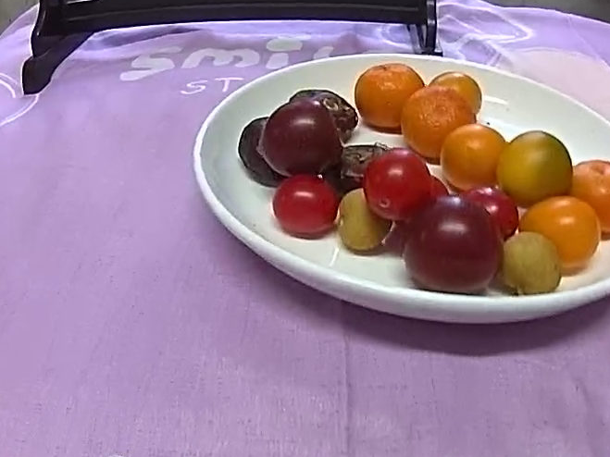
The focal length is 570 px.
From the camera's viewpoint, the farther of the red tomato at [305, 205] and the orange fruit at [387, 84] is the orange fruit.
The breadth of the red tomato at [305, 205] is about 1.2 in.
